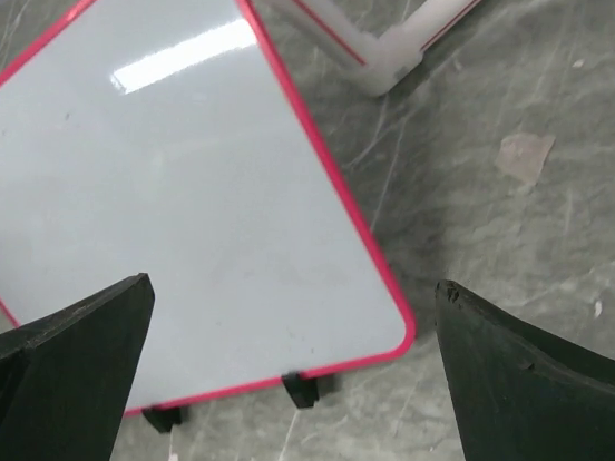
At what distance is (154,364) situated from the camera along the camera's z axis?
394mm

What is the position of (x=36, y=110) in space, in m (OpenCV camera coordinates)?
(-0.184, -0.081, 0.325)

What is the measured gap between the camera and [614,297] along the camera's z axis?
0.916 ft

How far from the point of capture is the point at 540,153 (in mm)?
307

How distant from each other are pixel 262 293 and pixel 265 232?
4.6 cm

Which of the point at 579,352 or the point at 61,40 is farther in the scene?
the point at 61,40

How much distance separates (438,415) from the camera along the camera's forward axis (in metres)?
0.32

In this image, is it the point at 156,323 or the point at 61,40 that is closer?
the point at 61,40

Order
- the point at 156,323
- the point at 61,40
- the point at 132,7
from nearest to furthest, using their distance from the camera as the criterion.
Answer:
the point at 132,7
the point at 61,40
the point at 156,323

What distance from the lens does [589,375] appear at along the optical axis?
7.5 centimetres

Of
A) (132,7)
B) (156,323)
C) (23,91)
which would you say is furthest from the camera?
(156,323)

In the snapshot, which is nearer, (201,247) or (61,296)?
(201,247)

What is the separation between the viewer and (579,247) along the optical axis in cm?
29.1

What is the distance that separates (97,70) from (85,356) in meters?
0.24

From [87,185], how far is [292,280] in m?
0.16

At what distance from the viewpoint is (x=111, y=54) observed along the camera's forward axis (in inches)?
11.30

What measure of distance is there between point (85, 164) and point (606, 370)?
32.9 centimetres

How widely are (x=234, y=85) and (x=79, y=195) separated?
0.15 m

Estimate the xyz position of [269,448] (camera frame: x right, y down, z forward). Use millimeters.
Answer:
(-31, 173, 385)

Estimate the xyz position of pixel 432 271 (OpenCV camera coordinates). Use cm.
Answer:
(8.7, 2.8, 33.6)

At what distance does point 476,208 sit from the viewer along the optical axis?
1.071ft

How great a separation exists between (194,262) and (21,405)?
0.826ft

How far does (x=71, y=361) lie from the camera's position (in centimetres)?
10.0
